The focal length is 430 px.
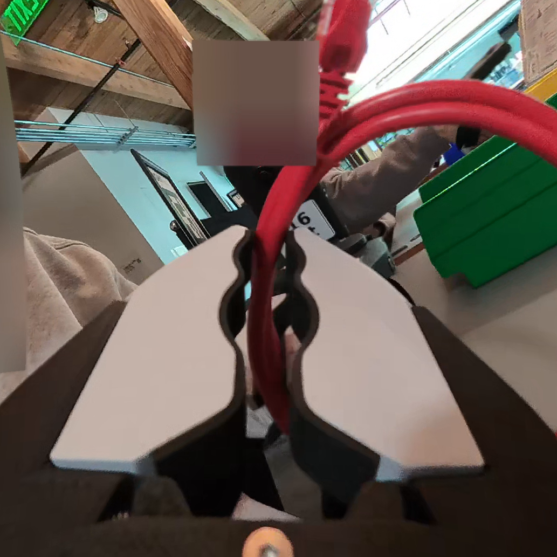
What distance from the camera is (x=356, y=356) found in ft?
0.278

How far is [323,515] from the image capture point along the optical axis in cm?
34.0

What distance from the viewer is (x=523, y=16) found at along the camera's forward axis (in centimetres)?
122.6

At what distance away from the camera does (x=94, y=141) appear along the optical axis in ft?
14.292

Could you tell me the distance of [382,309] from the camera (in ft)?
0.317

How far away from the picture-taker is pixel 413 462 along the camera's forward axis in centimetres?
6.7

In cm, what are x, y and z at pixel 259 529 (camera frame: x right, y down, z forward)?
(-0.3, 3.0, 5.5)

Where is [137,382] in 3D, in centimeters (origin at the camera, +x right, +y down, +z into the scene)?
(-2.5, 1.8, 7.7)

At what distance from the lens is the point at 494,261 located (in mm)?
424

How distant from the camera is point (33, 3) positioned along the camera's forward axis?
7.869ft

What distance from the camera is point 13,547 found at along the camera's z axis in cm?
5.5
